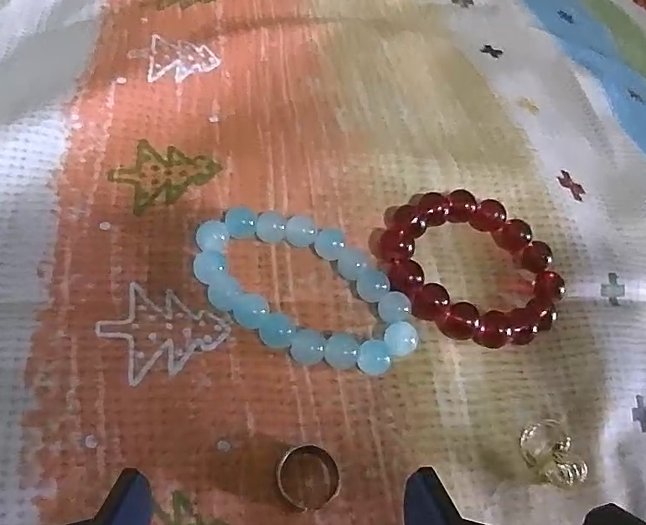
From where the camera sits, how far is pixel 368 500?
5.49 inches

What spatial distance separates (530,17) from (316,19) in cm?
19.7

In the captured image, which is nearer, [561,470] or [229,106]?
[561,470]

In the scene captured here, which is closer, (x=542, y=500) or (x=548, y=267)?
(x=542, y=500)

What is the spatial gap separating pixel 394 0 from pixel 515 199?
170 millimetres

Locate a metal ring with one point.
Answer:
(305,497)

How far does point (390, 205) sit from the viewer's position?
0.660ft

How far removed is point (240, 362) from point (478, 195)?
12.6 centimetres

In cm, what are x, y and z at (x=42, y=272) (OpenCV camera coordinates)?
(-9.2, 0.0, 15.3)

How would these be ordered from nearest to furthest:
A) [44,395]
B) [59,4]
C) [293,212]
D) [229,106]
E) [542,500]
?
1. [44,395]
2. [542,500]
3. [293,212]
4. [229,106]
5. [59,4]

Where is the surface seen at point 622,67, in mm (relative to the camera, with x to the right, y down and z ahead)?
(256, -177, 366)

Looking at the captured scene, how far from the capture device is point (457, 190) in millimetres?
204

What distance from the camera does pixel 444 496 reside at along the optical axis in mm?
97

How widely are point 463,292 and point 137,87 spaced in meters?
0.159

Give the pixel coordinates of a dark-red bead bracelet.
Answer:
(461, 310)

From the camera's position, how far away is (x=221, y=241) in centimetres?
17.5

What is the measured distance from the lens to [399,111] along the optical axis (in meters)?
0.236

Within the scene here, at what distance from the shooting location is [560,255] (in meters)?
0.209

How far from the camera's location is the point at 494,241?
20.5 cm

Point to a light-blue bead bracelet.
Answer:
[267,324]
